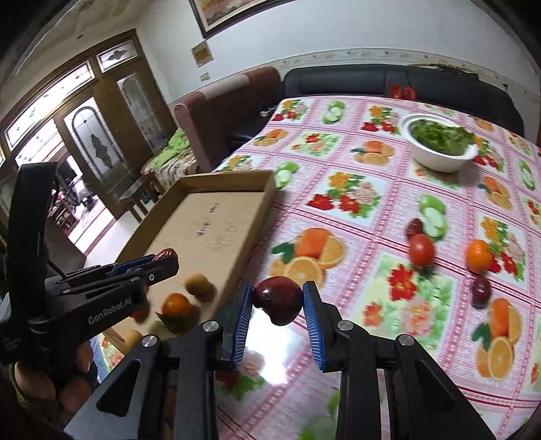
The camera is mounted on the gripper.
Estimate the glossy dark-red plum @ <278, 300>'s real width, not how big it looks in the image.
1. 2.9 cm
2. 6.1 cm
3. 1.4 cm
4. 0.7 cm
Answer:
1
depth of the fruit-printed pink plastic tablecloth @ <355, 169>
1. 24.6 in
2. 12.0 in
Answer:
2
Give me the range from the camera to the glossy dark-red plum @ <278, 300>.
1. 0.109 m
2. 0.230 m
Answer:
1
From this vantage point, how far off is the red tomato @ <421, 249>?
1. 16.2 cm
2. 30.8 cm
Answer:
1
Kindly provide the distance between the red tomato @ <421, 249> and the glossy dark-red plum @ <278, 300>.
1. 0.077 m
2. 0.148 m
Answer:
2
